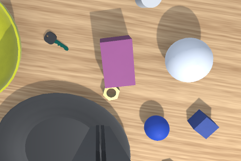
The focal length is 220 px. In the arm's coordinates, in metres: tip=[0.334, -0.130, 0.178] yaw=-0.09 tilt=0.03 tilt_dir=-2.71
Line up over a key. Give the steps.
Key: pixel (53, 40)
Where the gripper would land: (101, 53)
Error right in the image ≈ -0.078 m
Error up in the image ≈ 0.016 m
Image right, in the arm's axes = (cos(yaw), sin(yaw)) = (cos(-0.09), sin(-0.09)) = (0.996, -0.090)
Image up, in the arm's axes = (-sin(yaw), cos(yaw)) = (0.090, 0.996)
Move = error right * image right + error up * image up = -0.078 * (0.996, -0.090) + 0.016 * (0.090, 0.996) = (-0.076, 0.023) m
Goal = tip + move = (0.334, -0.130) + (-0.076, 0.023) = (0.258, -0.107) m
Distance to move = sqrt((-0.076)^2 + 0.023^2) = 0.079 m
Lined up to begin with (within 0.02 m)? 0.079 >= 0.02, so no
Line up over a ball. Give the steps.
Ball: pixel (189, 60)
Where the gripper would land: (101, 53)
Error right in the image ≈ 0.119 m
Error up in the image ≈ -0.007 m
Image right, in the arm's axes = (cos(yaw), sin(yaw)) = (cos(-0.09), sin(-0.09)) = (0.996, -0.090)
Image up, in the arm's axes = (-sin(yaw), cos(yaw)) = (0.090, 0.996)
Move = error right * image right + error up * image up = 0.119 * (0.996, -0.090) + (-0.007) * (0.090, 0.996) = (0.118, -0.018) m
Goal = tip + move = (0.334, -0.130) + (0.118, -0.018) = (0.452, -0.148) m
Distance to move = sqrt(0.118^2 + (-0.018)^2) = 0.119 m
Lined up to begin with (within 0.02 m)? 0.119 >= 0.02, so no
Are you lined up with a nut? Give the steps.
Nut: pixel (111, 96)
Where the gripper would land: (101, 53)
Error right in the image ≈ 0.016 m
Error up in the image ≈ -0.083 m
Image right, in the arm's axes = (cos(yaw), sin(yaw)) = (cos(-0.09), sin(-0.09)) = (0.996, -0.090)
Image up, in the arm's axes = (-sin(yaw), cos(yaw)) = (0.090, 0.996)
Move = error right * image right + error up * image up = 0.016 * (0.996, -0.090) + (-0.083) * (0.090, 0.996) = (0.008, -0.084) m
Goal = tip + move = (0.334, -0.130) + (0.008, -0.084) = (0.342, -0.214) m
Distance to move = sqrt(0.008^2 + (-0.084)^2) = 0.084 m
Lined up (within 0.02 m)? 0.084 >= 0.02, so no
